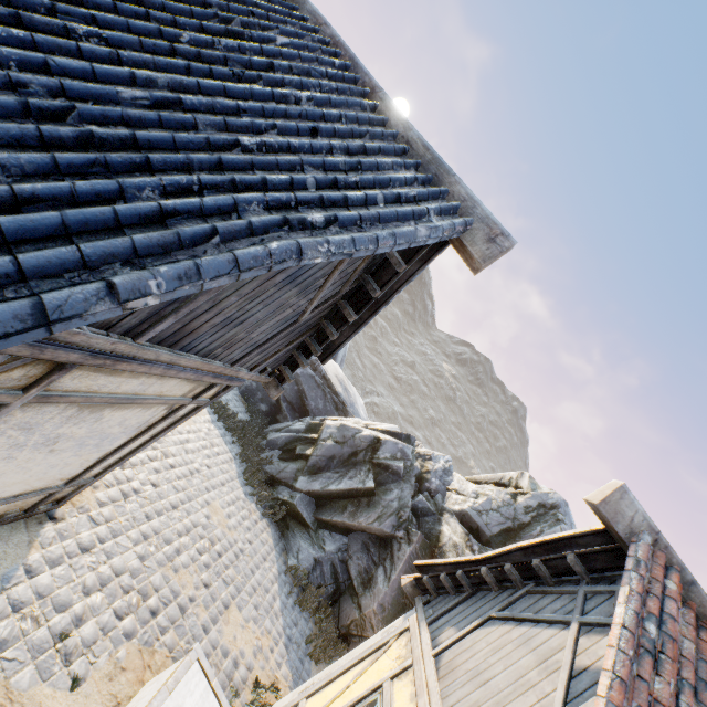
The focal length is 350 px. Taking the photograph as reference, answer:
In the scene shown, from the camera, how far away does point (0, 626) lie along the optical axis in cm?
348

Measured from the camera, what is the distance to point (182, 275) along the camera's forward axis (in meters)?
1.58

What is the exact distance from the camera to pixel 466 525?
33.5 ft

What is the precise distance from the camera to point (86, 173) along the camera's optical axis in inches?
65.4

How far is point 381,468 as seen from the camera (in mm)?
11227

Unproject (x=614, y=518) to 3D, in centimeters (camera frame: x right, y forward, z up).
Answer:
(257, 347, -162)

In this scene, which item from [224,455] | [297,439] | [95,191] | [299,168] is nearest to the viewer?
[95,191]

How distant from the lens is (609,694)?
92.1 inches

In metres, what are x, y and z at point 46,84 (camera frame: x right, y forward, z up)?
(-1.53, 1.76, 1.34)

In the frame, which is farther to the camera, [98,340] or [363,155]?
[363,155]

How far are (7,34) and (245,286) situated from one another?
175 cm

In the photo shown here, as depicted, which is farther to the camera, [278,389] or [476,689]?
[278,389]

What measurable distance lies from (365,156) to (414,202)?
58 cm

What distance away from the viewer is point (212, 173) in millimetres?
2061

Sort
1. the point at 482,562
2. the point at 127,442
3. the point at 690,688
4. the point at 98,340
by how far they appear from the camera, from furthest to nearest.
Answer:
1. the point at 482,562
2. the point at 127,442
3. the point at 690,688
4. the point at 98,340

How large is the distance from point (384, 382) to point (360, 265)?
54.2m

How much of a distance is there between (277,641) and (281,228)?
8.13m

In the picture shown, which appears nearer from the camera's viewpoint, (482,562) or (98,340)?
(98,340)

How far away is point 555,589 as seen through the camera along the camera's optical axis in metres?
4.01

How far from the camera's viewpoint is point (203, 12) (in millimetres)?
2824

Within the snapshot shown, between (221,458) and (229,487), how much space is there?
0.85 metres

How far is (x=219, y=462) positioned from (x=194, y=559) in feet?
9.79

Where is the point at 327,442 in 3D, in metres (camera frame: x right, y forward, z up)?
(-0.84, 11.50, -2.89)
